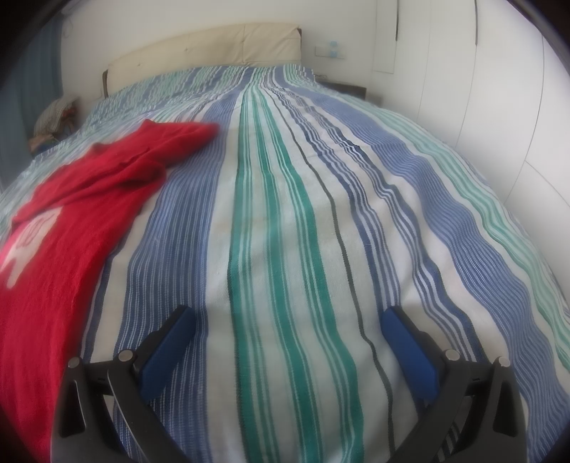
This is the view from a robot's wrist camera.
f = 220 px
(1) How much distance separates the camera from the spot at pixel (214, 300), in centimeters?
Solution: The spot at pixel (214, 300) sits about 9.6cm away.
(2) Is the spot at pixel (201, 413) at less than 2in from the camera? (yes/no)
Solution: No
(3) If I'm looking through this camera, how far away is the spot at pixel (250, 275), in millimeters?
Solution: It's roughly 106mm from the lens.
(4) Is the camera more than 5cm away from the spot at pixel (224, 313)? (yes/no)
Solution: Yes
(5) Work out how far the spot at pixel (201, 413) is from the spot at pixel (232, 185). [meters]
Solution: Best guess: 0.152m.
